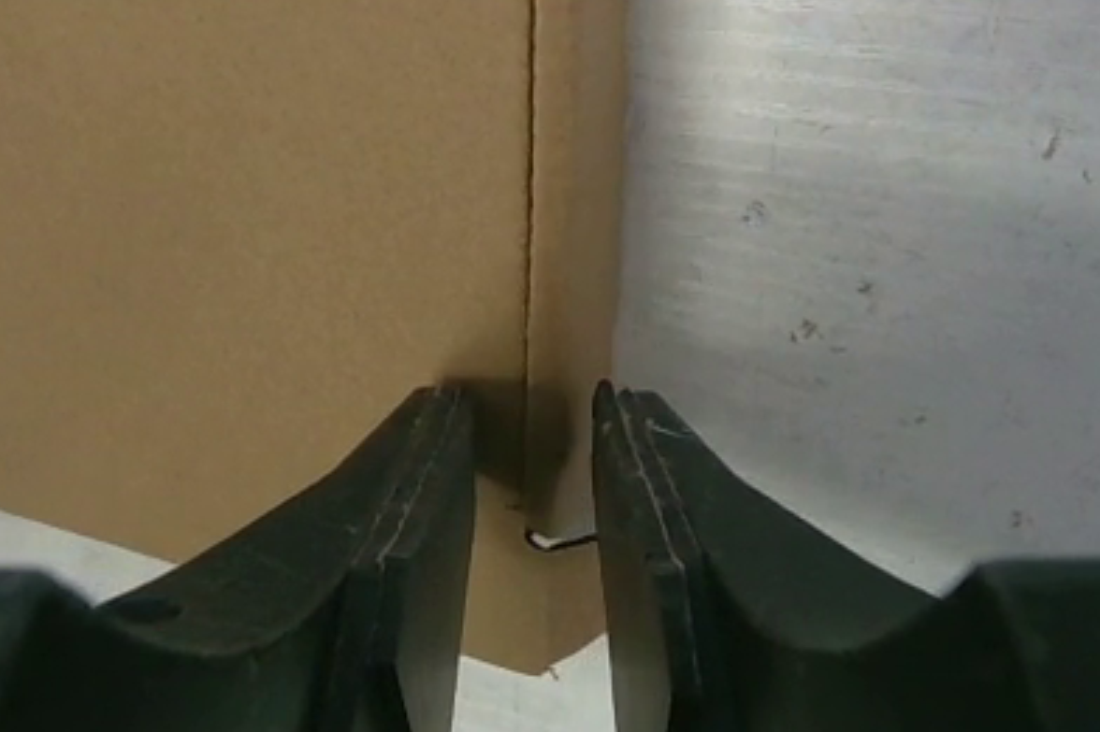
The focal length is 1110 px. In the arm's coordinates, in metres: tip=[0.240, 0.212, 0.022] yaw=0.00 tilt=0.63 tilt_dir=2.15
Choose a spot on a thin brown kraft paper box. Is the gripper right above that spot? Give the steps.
Thin brown kraft paper box: pixel (242, 169)
Going straight down, the gripper lands at: (517, 362)
Offset right in the image ≈ -0.038 m
Offset up in the image ≈ 0.024 m
Image right, in the arm's axes = (cos(yaw), sin(yaw)) = (cos(0.00), sin(0.00)) = (1.000, 0.000)
Image up, in the arm's axes = (-sin(yaw), cos(yaw)) = (0.000, 1.000)
Move = offset right * image right + offset up * image up = -0.038 * (1.000, 0.000) + 0.024 * (0.000, 1.000) = (-0.038, 0.024) m
New position = tip + move = (0.240, 0.212) + (-0.038, 0.024) = (0.202, 0.236) m
Distance to move = sqrt((-0.038)^2 + 0.024^2) = 0.045 m
Lined up (within 0.02 m)? 0.045 >= 0.02, so no
